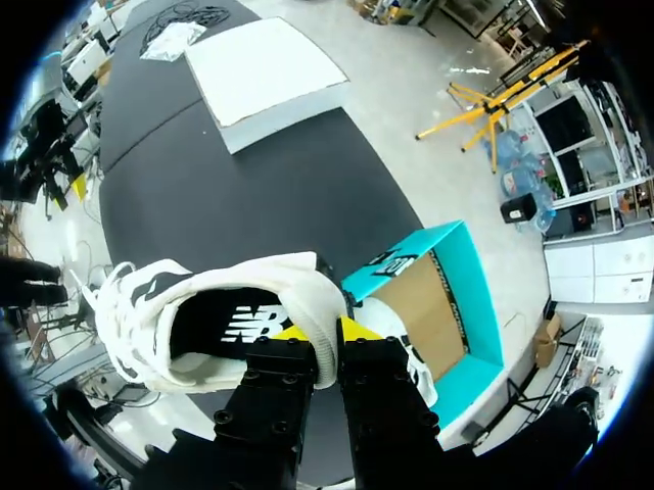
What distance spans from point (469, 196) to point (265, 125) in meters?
1.675

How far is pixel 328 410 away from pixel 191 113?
80.7 centimetres

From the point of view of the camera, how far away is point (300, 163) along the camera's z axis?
43.7 cm

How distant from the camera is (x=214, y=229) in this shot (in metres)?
0.394

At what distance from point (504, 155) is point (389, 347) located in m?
2.212

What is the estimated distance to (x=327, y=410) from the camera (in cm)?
39.7

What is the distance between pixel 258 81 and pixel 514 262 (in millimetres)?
2368

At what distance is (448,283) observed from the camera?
0.443 metres

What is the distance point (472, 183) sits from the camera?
1.486 metres

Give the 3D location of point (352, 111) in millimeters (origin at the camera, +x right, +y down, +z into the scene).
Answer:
(168, -929, 1356)

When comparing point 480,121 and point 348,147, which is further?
point 480,121

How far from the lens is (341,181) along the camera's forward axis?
0.450m

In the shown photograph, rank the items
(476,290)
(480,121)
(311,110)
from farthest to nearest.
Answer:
(480,121)
(311,110)
(476,290)

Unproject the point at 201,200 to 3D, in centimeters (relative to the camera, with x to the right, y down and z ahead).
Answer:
(-26.5, -8.4, 39.3)

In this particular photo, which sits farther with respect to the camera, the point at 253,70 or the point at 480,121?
the point at 480,121

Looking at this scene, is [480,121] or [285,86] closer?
[285,86]

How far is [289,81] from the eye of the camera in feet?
1.139

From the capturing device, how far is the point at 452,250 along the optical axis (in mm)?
387

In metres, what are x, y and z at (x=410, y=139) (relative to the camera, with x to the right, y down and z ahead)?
(0.610, -0.759, 1.413)

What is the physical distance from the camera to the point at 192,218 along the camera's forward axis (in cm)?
38.6

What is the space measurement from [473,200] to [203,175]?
5.980 feet

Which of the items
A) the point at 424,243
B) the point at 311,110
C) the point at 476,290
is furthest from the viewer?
the point at 311,110

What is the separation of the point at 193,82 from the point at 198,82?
0.573ft
